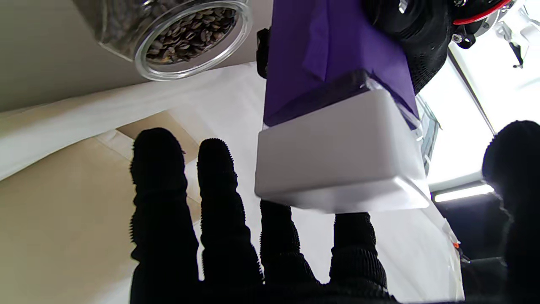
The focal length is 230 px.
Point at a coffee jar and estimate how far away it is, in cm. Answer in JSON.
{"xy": [177, 36], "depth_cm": 18.2}
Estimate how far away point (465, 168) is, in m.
2.04
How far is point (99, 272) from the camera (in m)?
0.30
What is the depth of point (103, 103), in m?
0.39
